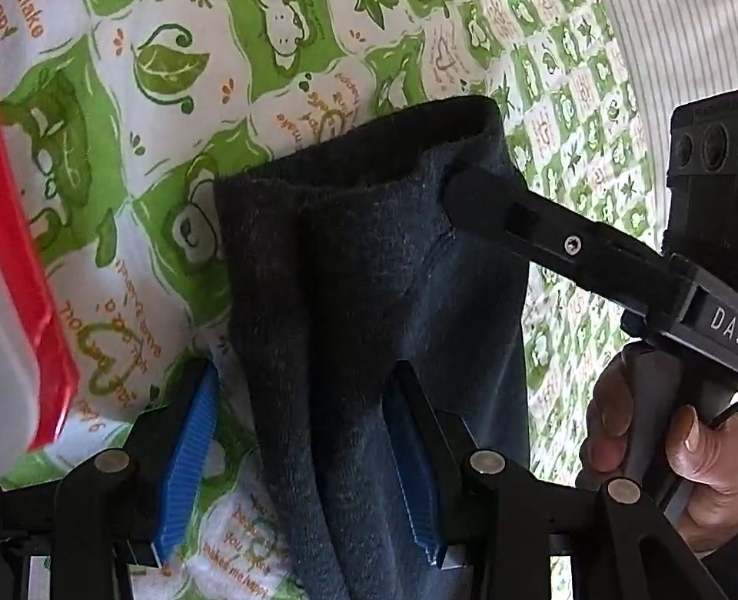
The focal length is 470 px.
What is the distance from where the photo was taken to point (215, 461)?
0.391ft

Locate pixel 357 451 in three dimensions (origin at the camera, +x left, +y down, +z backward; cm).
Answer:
(0.2, 3.9, -11.8)

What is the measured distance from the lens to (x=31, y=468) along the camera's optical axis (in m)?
0.078

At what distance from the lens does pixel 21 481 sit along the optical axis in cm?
7.6

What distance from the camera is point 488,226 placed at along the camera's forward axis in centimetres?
13.7

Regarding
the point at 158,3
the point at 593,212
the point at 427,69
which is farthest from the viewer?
the point at 593,212

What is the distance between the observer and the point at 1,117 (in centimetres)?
6.5

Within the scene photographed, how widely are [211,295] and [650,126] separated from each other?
19.85 inches

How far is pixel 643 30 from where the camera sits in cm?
36.5

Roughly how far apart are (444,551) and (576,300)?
1.169ft

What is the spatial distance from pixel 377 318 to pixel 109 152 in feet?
0.241

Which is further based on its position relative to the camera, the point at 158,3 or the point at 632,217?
the point at 632,217

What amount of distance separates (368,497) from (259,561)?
0.139 feet

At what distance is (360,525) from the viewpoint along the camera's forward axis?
0.415 feet

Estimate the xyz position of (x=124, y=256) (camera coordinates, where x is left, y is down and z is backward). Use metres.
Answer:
(0.053, -0.009, -0.093)

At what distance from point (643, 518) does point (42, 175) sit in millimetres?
128

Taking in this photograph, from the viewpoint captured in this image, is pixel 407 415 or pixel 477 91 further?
pixel 477 91

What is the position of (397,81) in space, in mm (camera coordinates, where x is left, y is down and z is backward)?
(-13, -82, -167)

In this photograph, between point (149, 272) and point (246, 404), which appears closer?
point (149, 272)

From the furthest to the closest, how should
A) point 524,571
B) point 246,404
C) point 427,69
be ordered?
1. point 427,69
2. point 246,404
3. point 524,571

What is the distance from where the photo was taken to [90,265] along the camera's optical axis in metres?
0.085

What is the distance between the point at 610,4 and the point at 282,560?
505mm

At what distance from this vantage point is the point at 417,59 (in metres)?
0.178
